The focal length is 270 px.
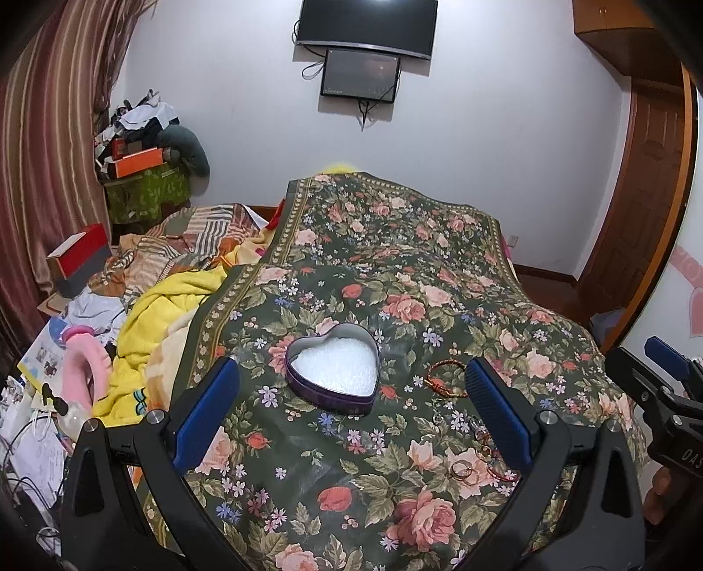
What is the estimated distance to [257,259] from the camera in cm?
59.0

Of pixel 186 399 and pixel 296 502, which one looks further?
pixel 296 502

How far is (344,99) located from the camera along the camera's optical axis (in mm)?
1252

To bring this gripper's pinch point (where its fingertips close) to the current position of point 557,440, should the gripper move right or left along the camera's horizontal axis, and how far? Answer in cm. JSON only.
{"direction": "right", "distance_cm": 6.0}

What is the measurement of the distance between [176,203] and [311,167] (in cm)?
87.3

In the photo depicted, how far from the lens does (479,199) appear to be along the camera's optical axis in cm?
156.6

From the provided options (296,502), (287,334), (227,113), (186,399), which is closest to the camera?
(186,399)

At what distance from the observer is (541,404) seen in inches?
9.51

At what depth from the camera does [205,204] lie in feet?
5.242

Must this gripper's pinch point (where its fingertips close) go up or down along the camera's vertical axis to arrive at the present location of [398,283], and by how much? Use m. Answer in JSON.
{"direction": "up", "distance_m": 0.034}

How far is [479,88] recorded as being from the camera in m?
1.155

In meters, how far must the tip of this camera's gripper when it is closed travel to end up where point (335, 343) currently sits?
0.173

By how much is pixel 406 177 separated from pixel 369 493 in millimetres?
1597

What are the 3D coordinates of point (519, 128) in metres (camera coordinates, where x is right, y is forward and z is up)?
(1.050, 1.259, 0.977)

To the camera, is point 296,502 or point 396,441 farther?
point 396,441

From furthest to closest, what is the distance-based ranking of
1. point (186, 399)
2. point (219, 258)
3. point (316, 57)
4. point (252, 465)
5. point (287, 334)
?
point (316, 57) > point (219, 258) > point (287, 334) > point (252, 465) > point (186, 399)

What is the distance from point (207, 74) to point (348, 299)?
1.729 metres

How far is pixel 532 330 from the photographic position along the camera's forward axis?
354 mm

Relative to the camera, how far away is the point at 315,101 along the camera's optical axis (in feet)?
4.140

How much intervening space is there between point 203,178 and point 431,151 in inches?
57.13

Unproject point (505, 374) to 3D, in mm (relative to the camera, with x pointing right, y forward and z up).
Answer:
(205, 308, -123)

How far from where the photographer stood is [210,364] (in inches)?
11.02

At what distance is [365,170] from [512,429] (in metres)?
1.598

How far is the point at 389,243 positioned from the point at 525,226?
1.536 metres

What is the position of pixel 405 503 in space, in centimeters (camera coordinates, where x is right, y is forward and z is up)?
(4.5, 16.9, -18.7)

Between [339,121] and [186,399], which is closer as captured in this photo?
[186,399]

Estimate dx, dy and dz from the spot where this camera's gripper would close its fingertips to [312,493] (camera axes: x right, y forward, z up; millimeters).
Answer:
(-33, 38, -137)
